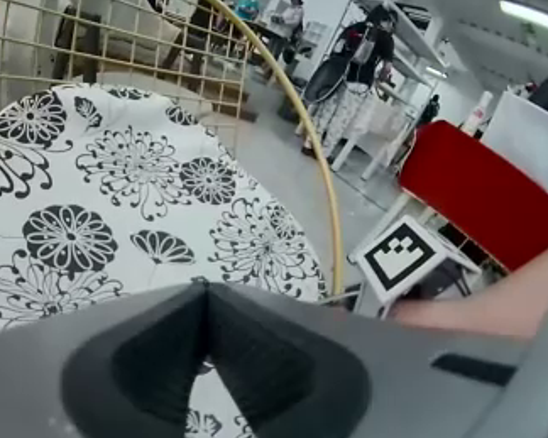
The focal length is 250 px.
[request] Find the depth of the spot at pixel (318, 227). Answer in cm. Round it. Don't use digits.
[reply] One hundred forty-six centimetres.
[request] I want to know how far the spot at pixel (449, 195) is from the camera. Answer in cm. Round it. Don't use digits.
[reply] Ninety-six centimetres.
[request] What distance is there between the spot at pixel (449, 195) and the spot at pixel (318, 227), in cm? Round it. Don't use digits.
[reply] Sixty-eight centimetres.
[request] From this vantage point, how far off is the spot at pixel (36, 159), in cm? Round it. Don't use digits.
[reply] Seventeen centimetres.
[request] Depth reading at the spot at pixel (425, 153), in cm? Round it. Don't use digits.
[reply] Ninety-nine centimetres.
[request] Tell me how far into the scene the spot at pixel (411, 46) sits, measured from the camera. Answer in cm. Round it. Don't use digits.
[reply] Three hundred twenty-one centimetres.
[request] Which is nearer in depth, the spot at pixel (344, 65) or the spot at pixel (432, 36)?
[reply] The spot at pixel (344, 65).
[request] Measure the spot at pixel (36, 159) to the spot at pixel (425, 153), straight line. Answer in cm. Round it. Don't use digits.
[reply] One hundred twenty centimetres.
